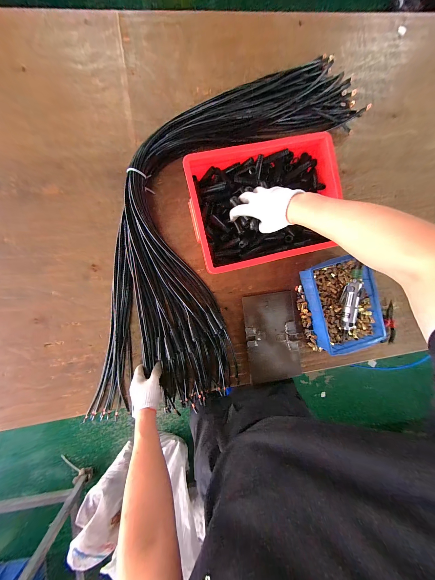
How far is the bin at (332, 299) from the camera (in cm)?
63.7
